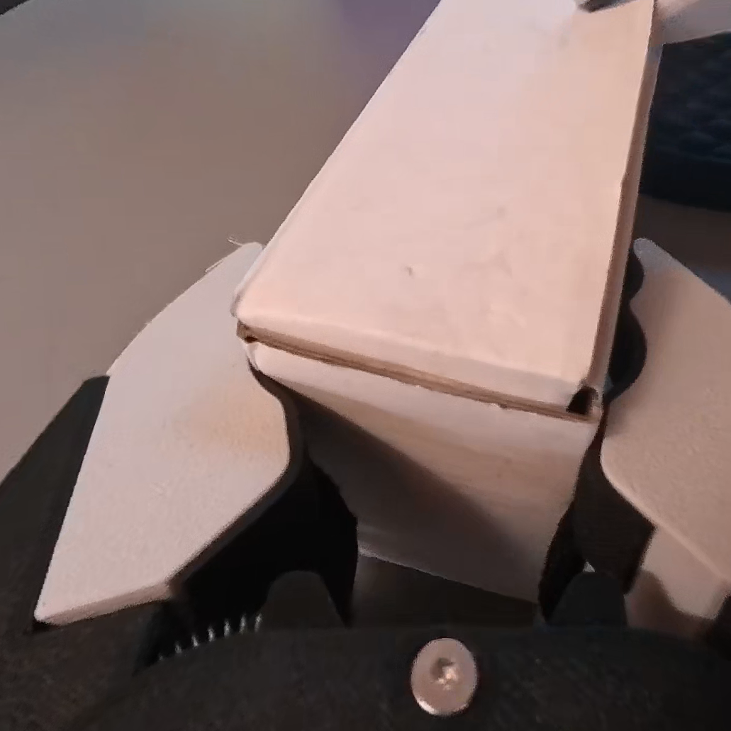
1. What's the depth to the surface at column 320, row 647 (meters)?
0.057
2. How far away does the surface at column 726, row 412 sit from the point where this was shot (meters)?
0.075
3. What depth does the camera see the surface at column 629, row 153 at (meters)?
0.086
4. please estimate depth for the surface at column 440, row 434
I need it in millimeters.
87
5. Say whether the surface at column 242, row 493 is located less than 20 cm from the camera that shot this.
yes
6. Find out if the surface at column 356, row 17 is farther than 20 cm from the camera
yes
